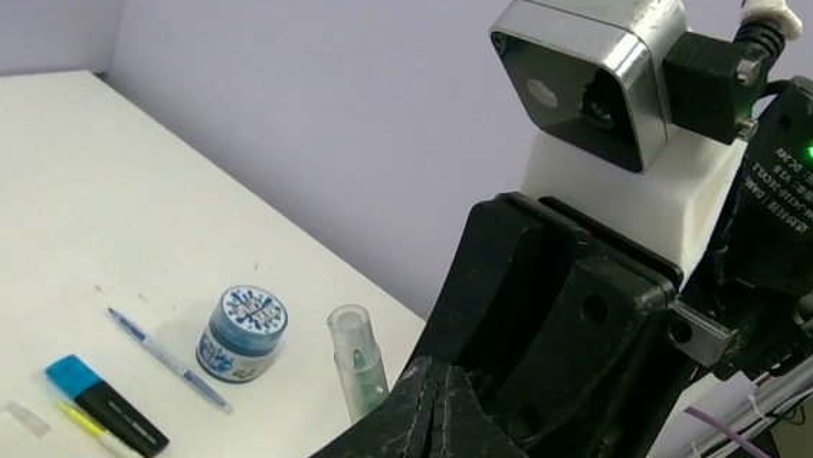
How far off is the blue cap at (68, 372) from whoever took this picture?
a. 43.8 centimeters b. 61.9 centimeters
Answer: a.
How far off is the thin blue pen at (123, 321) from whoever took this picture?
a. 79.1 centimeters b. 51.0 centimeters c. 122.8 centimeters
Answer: b.
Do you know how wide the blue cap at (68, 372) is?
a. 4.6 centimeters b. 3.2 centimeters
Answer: b.
